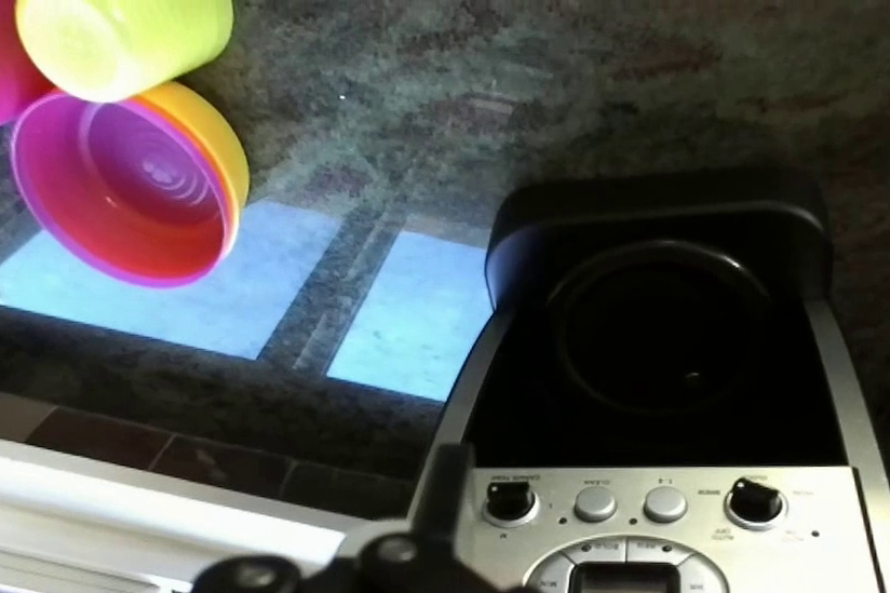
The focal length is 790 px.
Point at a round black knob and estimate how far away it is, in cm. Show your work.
Pixel: (756, 500)
Edges: (728, 495), (777, 516)
Apparent size = √((777 − 728)² + (516 − 495)²) = 53 px
Physical size ≈ 1.7 cm
Depth = focal length × physical size / apparent size = 790 × 1.7 / 53 = 25.3 cm
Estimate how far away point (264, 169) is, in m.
0.499
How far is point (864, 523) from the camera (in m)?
0.256
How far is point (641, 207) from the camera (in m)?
0.430
